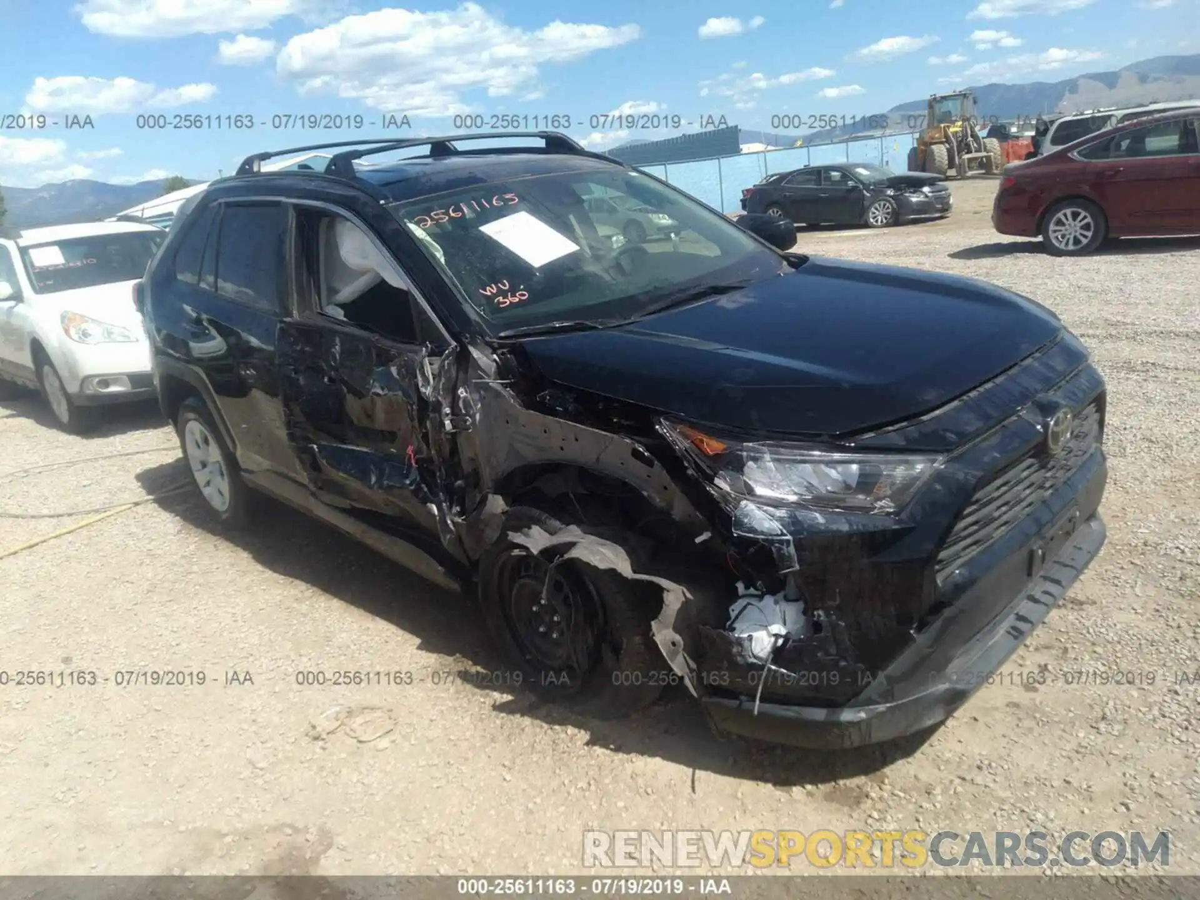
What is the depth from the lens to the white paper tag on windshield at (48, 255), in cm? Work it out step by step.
Opposite edges: (29, 256), (64, 256)
Real span parallel to the image plane ~ 31.6 cm
Span in pixels = 64 - 29 = 35 px
Focal length ~ 950 px
Depth = focal length * real span / span in pixels = 950 * 31.6 / 35 = 857.7 cm
